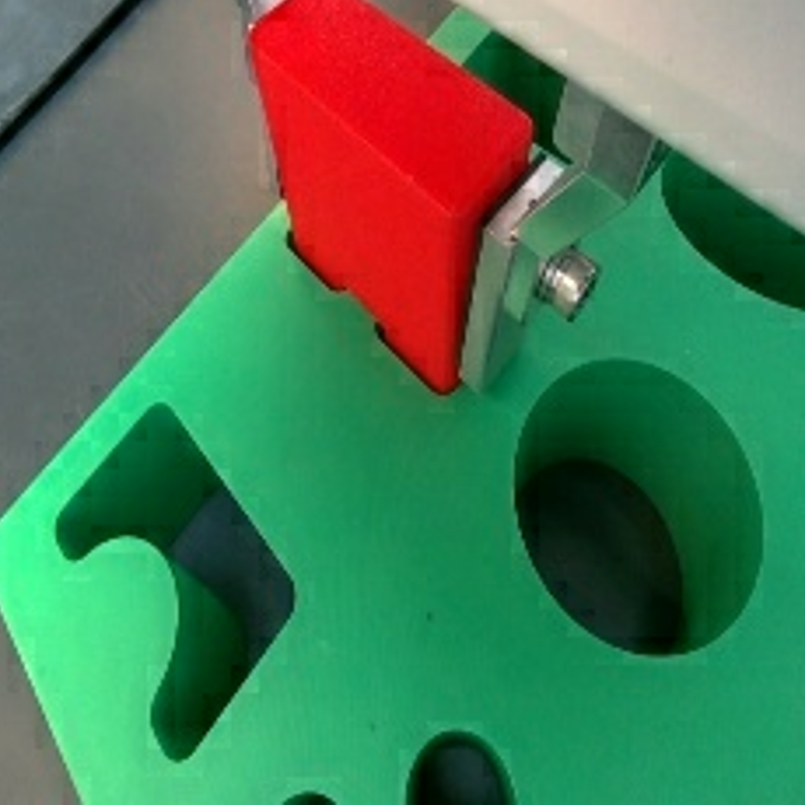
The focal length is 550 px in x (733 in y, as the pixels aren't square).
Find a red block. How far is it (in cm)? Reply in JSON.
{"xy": [372, 155], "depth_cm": 10.8}
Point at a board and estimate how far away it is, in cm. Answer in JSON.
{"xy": [309, 575], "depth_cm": 12.8}
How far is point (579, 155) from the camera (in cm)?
9.6
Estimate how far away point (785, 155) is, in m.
0.061
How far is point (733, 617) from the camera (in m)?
0.116
